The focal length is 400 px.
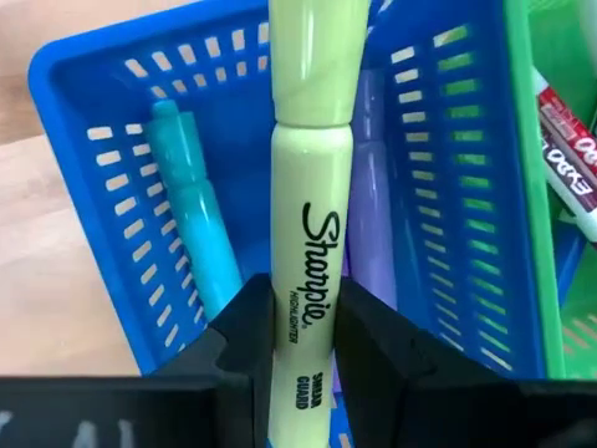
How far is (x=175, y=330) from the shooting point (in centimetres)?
12.4

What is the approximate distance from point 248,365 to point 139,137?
9.4 cm

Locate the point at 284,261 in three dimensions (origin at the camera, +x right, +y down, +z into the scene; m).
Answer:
(-0.003, 0.008, 0.084)

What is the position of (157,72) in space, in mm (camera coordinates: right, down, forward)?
(-39, -42, 110)

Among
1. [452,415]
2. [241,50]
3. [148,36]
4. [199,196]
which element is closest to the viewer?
[452,415]

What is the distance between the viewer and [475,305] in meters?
0.145

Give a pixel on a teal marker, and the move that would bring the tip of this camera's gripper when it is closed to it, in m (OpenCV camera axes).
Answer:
[190,187], offset (-0.039, -0.033, 0.026)

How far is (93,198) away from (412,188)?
112mm

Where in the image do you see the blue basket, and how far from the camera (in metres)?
(96,87), 0.100 metres

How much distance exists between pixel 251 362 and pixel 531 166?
3.39 inches

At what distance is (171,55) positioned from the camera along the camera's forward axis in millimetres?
102

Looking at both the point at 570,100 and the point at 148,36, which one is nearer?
the point at 148,36

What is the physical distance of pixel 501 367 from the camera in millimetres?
140

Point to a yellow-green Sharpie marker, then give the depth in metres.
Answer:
[312,149], 0.072 metres

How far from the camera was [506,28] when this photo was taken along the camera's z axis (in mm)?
97

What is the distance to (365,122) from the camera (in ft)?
0.458

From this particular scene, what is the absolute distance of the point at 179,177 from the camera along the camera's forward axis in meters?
0.134

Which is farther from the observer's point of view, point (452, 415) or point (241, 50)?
point (241, 50)

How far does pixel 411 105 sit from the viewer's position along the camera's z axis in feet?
0.468

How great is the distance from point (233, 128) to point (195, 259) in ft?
0.161
